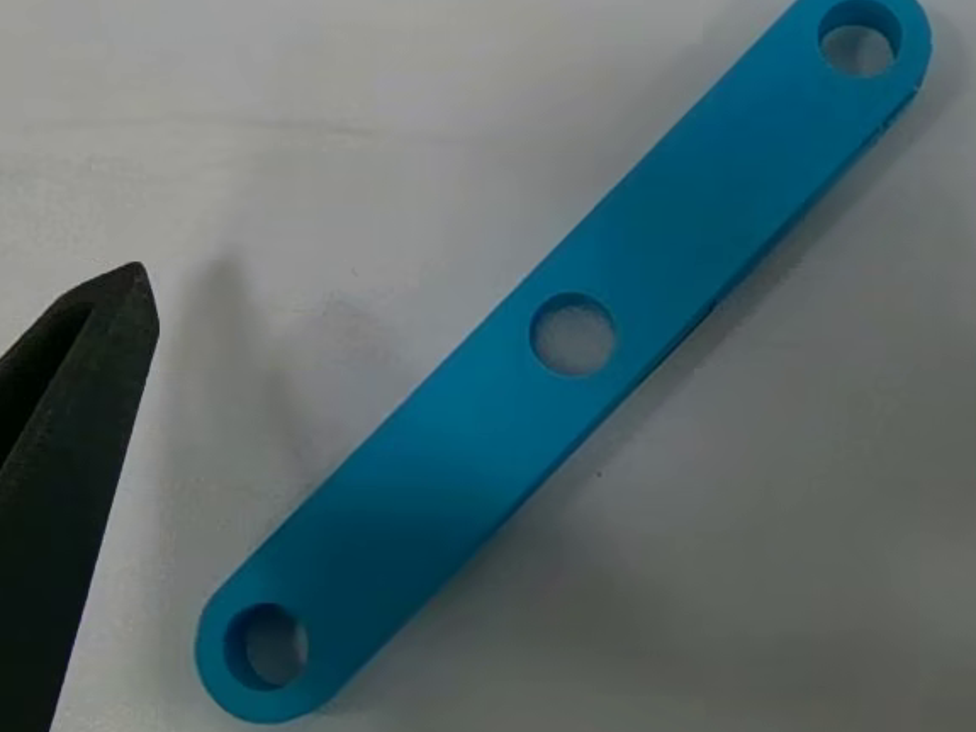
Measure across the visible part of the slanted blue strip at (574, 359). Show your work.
Actual size ~ 1.8 cm
Edge pixels: (509, 295), (618, 402)
Size in the image = sqrt((618 - 509)**2 + (402 - 295)**2) = 153 px
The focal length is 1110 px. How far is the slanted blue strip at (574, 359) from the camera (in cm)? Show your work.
Depth = focal length * actual size / size in the image = 1110 * 1.8 / 153 = 13.1 cm
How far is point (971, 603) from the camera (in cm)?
12.7
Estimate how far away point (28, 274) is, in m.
0.15
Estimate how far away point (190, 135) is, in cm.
15.0
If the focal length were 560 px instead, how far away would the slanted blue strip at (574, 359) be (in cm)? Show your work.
Depth = focal length * actual size / size in the image = 560 * 1.8 / 153 = 6.6 cm
